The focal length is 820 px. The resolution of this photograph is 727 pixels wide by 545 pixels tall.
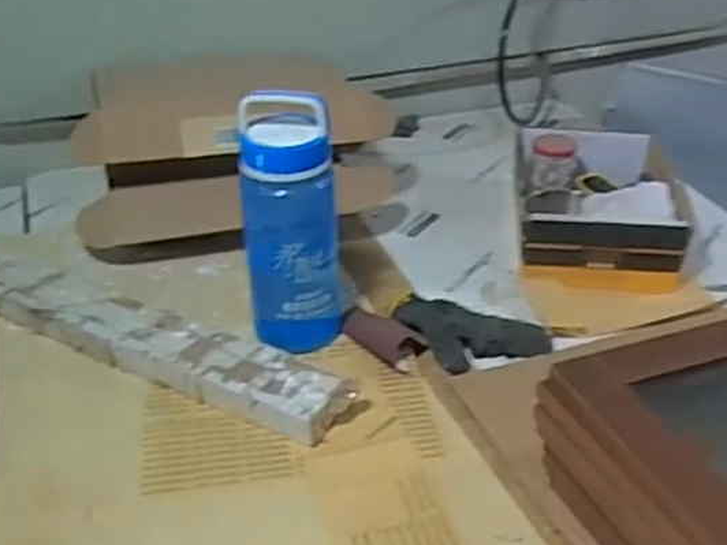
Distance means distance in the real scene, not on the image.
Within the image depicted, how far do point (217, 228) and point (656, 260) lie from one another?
2.008 feet

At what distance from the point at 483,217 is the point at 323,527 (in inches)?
25.48

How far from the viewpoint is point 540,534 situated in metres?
0.730

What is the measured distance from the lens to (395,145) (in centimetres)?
148.1

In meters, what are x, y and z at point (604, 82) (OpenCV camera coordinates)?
(0.452, -0.356, 1.541)

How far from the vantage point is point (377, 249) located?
116.5 centimetres

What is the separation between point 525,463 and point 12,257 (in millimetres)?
680

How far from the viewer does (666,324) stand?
39.68 inches

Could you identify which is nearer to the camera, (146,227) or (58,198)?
(146,227)

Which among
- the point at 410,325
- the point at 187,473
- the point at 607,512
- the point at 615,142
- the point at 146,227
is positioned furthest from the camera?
the point at 615,142

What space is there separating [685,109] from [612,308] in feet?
2.309

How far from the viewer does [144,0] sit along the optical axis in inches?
63.25

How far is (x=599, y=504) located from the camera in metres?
0.695

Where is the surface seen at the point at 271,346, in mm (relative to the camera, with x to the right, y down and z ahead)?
(-101, 81, 894)

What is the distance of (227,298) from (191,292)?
0.047 metres

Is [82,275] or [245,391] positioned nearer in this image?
[245,391]

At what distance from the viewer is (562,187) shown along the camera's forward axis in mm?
1191

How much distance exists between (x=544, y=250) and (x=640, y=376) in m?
0.376

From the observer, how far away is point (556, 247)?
1061 millimetres

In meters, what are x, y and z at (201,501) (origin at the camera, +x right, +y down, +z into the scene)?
(-0.150, 0.213, 0.758)

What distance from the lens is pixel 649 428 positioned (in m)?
0.669

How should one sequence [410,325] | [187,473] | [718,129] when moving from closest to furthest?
[187,473]
[410,325]
[718,129]

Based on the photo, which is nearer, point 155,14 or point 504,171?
point 504,171
